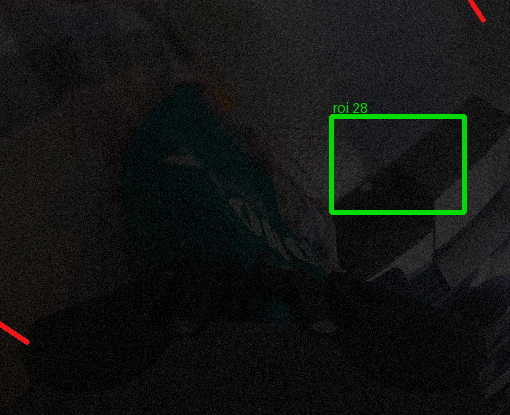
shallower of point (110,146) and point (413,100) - Point (110,146)
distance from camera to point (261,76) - 106.6 centimetres
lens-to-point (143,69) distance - 56.7 centimetres
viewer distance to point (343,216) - 180.1 centimetres
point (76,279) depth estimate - 20.1 centimetres
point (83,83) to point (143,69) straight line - 23.7 centimetres
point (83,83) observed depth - 37.3 centimetres
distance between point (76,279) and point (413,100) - 194.3 centimetres
